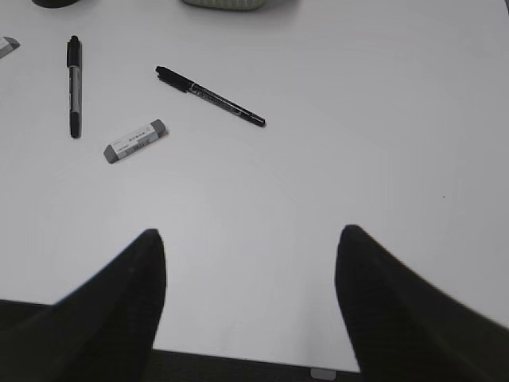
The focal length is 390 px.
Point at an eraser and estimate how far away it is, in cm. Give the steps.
Location: (136, 141)
Opposite edges: (105, 156), (165, 126)
Span in pixels = √((165 - 105)² + (156 - 126)²) = 67 px
Real span ≈ 6.5 cm
Distance = focal length · real span / span in pixels = 390 · 6.5 / 67 = 37.8 cm
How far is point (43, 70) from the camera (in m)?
0.442
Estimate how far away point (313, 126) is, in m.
0.407
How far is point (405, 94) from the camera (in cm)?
42.7
